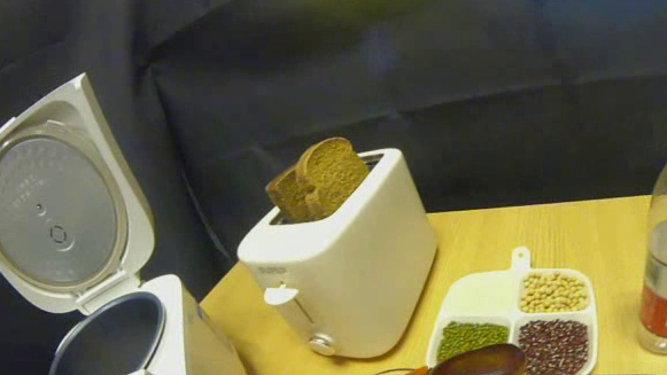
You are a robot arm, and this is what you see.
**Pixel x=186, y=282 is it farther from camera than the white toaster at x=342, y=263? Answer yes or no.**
Yes.

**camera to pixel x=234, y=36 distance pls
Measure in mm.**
Roughly 691 mm.

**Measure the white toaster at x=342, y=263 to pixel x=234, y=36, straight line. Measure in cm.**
Roughly 61.3 cm.

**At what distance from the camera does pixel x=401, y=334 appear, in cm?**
Roughly 35.3 cm.

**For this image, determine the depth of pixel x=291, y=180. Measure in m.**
Roughly 0.372 m.

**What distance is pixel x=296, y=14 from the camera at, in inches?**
Roughly 24.7 in.

